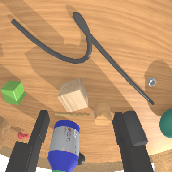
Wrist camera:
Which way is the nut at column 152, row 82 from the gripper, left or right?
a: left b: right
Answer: b: right
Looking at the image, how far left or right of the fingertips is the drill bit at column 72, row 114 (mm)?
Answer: left 17 millimetres
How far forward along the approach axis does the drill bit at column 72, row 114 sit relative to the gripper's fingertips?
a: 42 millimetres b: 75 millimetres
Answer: a: 42 millimetres
